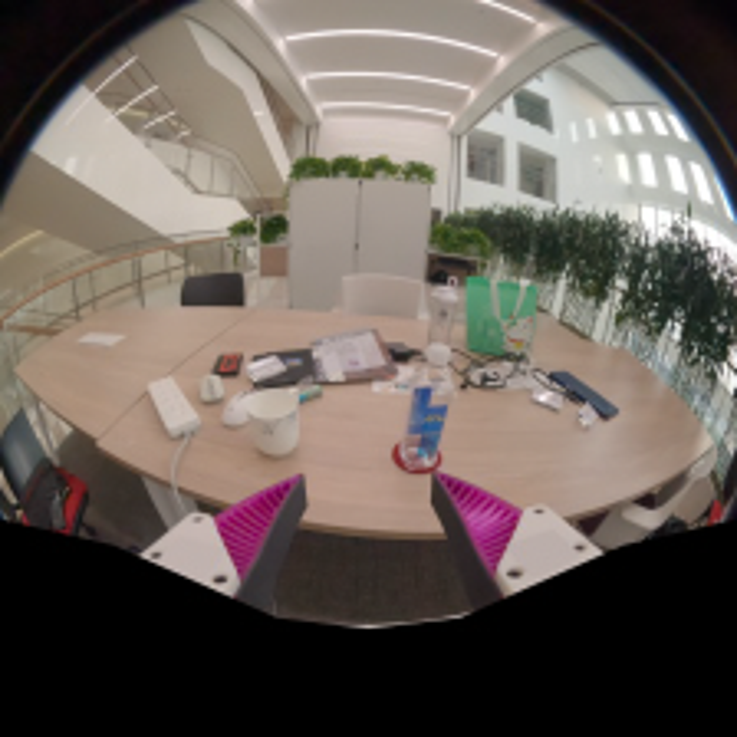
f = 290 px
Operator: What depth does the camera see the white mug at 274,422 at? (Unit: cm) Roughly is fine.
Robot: 41 centimetres
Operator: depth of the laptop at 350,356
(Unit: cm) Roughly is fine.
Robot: 81 centimetres
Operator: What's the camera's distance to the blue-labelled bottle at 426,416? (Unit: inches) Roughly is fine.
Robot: 16 inches
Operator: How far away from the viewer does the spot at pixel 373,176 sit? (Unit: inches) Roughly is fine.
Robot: 109 inches
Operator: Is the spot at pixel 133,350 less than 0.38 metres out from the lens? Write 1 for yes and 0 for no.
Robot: 0
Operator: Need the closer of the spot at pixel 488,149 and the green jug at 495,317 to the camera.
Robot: The green jug at 495,317
